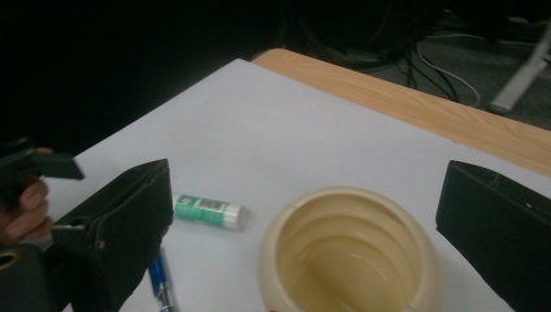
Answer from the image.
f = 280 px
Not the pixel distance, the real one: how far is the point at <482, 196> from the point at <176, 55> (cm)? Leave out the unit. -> 107.9
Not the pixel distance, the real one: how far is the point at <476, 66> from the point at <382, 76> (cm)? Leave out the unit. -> 45.4
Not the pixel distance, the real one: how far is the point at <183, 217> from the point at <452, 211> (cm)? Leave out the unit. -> 26.1
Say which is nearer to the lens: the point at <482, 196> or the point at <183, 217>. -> point at <482, 196>
